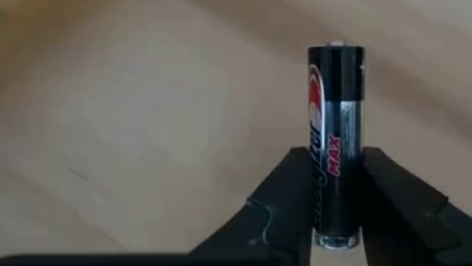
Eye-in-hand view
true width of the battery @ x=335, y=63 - 0.012 meters.
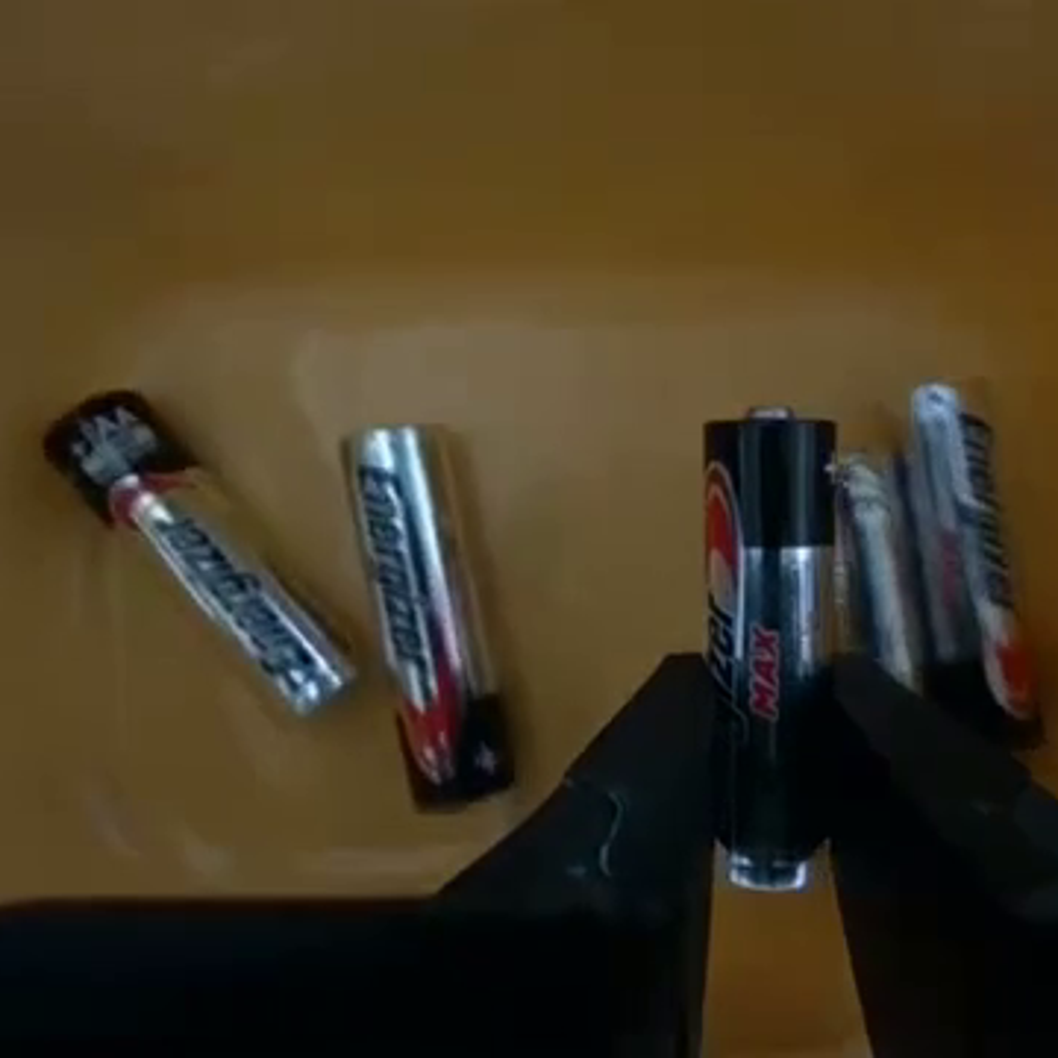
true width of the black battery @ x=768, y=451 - 0.012 meters.
